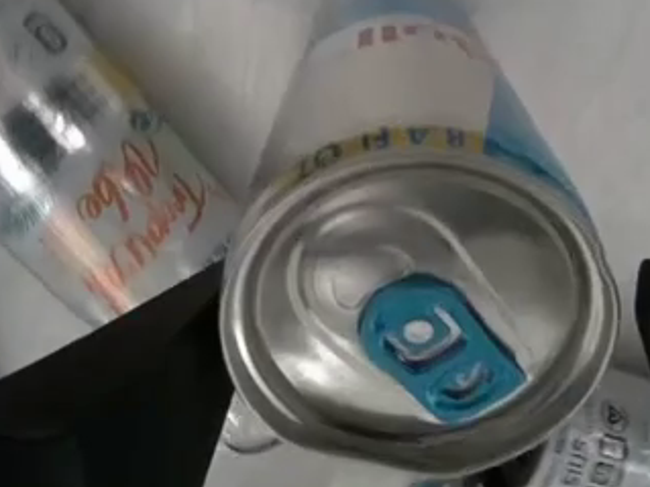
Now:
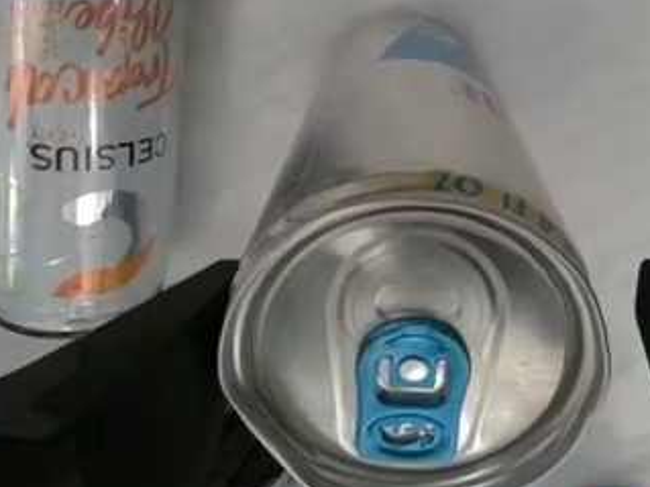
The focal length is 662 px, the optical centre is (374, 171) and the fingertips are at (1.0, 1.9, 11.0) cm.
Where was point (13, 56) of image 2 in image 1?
[78, 267]
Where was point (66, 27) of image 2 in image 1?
[88, 222]
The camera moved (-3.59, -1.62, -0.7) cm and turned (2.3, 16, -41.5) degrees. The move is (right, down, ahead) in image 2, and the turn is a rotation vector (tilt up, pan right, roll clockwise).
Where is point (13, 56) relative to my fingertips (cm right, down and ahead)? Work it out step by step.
In image 1: (78, 267)
Lens distortion: small
Without the rotation = (78, 267) rotated by (-2.3, -16, 41.5) degrees = (-163, -24)
Parallax in x = -163 − 13 = -176 px
Pixels from centre = -163 − 374 = -537 px
Depth = (focal length × move right − pixels from centre × move ahead) / parallax = (662 × (-3.59) − (-537) × (-0.7)) / (-176) = (-2376.58 − 375.9) / (-176) = -2752.48 / (-176) = 15.6 cm
Right of the camera ≈ -8.6 cm
Down from the camera ≈ -2.8 cm
Offset = (right, down, depth) − fingertips = (-8.6, -2.8, 15.6) − (1.0, 1.9, 11.0) = (-9.6, -4.7, 4.6) cm
Is that point where the fingertips would close? no
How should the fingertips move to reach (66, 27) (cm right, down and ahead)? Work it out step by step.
In image 1: (88, 222)
Lens distortion: small
Without the rotation = (88, 222) rotated by (-2.3, -16, 41.5) degrees = (-113, -53)
Parallax in x = -113 − 66 = -179 px
Pixels from centre = -113 − 374 = -487 px
Depth = (focal length × move right − pixels from centre × move ahead) / parallax = (662 × (-3.59) − (-487) × (-0.7)) / (-179) = (-2376.58 − 340.9) / (-179) = -2717.48 / (-179) = 15.2 cm
Right of the camera = (x − centre x) × depth / focal length = (66 − 374) × 15.2 / 662 = -7.1 cm
Down from the camera = (y − centre y) × depth / focal length = (27 − 171) × 15.2 / 662 = -3.3 cm
Offset = (right, down, depth) − fingertips = (-7.1, -3.3, 15.2) − (1.0, 1.9, 11.0) = (-8.1, -5.2, 4.2) cm
Is that point where the fingertips would close? no
